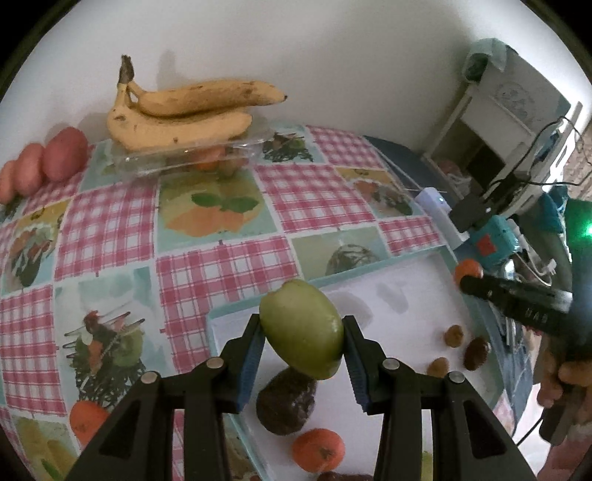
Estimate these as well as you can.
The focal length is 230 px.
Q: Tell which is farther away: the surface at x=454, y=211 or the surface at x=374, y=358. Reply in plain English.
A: Farther: the surface at x=454, y=211
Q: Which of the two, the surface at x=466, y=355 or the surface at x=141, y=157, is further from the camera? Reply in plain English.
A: The surface at x=466, y=355 is further.
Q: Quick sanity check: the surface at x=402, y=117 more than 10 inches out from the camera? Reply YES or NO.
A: YES
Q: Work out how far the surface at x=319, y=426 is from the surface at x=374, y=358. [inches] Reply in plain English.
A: approx 4.5 inches
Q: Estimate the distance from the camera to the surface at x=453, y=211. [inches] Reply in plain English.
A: I'd say 12.2 inches.
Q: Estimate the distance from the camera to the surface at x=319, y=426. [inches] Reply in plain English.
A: It's about 5.6 inches away.
